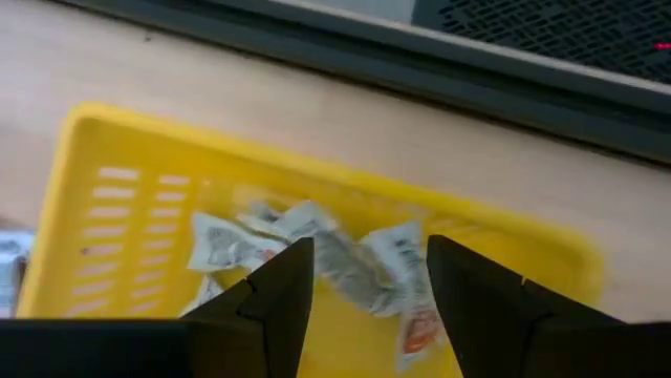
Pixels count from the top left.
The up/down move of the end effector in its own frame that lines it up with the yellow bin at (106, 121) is 0.040 m up.
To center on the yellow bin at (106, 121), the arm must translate left.
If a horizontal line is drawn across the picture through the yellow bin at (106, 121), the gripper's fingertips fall below it.
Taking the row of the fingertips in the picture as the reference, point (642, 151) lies above it.
